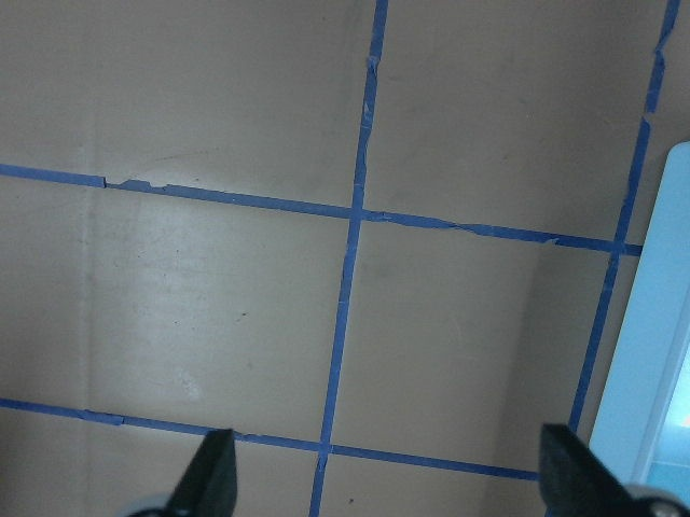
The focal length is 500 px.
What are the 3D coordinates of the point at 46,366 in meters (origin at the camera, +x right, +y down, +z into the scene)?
(-0.302, 0.109, 0.503)

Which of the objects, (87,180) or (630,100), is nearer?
(630,100)

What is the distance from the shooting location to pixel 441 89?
0.430m

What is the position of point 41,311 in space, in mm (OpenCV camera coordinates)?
(-300, 52, 490)

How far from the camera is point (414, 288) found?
468 mm

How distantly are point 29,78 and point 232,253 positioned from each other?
0.237 meters

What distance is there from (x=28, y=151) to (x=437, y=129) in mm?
372

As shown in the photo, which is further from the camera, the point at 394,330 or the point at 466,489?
the point at 466,489

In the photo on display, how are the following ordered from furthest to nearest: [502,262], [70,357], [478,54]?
[70,357] > [502,262] > [478,54]

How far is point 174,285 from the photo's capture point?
47.9 cm

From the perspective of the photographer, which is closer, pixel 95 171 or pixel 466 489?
pixel 95 171

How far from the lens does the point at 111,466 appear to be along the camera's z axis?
523 mm

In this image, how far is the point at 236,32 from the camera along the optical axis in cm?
42.9

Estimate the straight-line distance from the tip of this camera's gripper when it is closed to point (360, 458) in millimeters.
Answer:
376

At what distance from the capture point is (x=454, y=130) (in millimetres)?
437

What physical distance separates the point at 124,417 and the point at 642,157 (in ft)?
1.800

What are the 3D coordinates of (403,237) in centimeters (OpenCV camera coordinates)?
(5.2, -1.9, 45.9)

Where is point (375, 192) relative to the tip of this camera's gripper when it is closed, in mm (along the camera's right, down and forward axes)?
(14, -117, 291)

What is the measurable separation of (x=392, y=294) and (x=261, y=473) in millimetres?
234

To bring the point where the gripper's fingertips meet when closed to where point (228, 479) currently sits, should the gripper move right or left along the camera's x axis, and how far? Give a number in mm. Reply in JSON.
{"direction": "left", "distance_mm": 44}

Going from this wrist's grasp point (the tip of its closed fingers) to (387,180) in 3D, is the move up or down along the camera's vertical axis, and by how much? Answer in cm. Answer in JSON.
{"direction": "up", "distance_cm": 12.8}

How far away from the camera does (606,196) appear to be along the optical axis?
0.443 m

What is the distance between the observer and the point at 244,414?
503mm

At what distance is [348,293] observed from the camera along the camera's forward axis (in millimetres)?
472

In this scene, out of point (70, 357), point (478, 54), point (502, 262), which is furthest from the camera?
point (70, 357)

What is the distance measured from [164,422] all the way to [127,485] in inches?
3.41

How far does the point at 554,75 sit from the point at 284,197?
25.5cm
